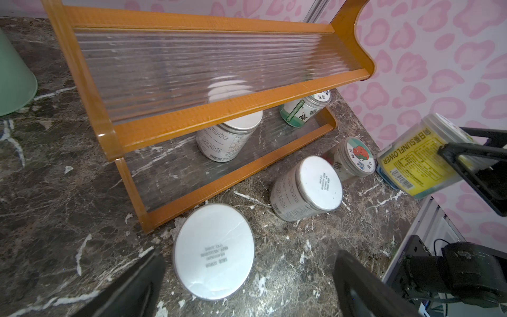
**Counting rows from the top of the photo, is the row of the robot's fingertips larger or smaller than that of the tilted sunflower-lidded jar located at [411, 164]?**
larger

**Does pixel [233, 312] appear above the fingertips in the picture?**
nope

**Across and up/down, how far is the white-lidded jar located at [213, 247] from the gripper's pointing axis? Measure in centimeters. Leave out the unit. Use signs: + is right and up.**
(-3, -7)

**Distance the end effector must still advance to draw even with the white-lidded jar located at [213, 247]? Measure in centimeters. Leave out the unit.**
6

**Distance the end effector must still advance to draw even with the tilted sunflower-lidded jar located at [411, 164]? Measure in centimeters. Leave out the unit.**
15

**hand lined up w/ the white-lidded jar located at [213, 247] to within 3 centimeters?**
nope

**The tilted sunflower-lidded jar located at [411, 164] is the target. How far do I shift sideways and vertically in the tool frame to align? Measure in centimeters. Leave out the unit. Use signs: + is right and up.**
(22, -3)

